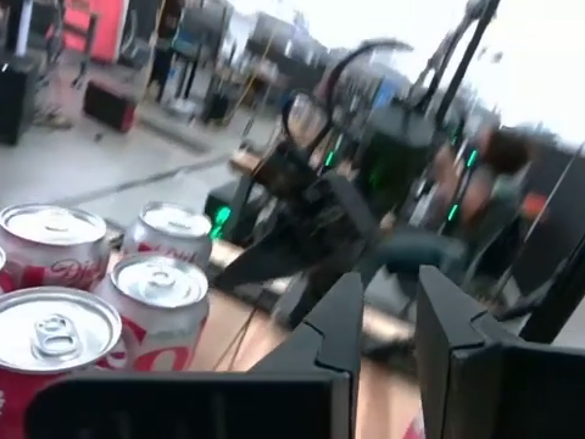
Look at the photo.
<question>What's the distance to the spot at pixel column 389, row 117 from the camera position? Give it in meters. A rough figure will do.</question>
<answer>0.4 meters</answer>
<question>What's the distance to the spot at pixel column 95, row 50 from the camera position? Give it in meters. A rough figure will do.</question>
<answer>5.2 meters</answer>
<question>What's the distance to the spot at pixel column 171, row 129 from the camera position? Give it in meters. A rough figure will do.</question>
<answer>5.2 meters</answer>
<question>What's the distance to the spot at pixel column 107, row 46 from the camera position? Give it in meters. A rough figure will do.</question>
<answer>5.2 meters</answer>
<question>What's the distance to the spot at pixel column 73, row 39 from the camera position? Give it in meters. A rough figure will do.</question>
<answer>5.2 meters</answer>
